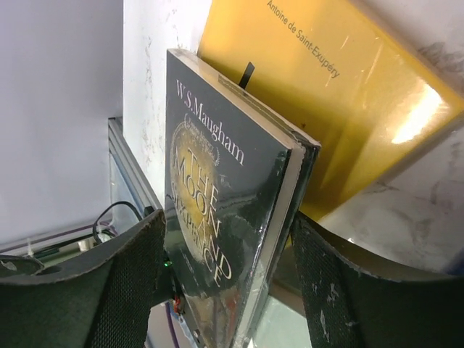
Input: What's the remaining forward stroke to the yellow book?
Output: 0.033 meters in the pointing direction.
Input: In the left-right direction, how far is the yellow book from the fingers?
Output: Approximately 0.047 meters right.
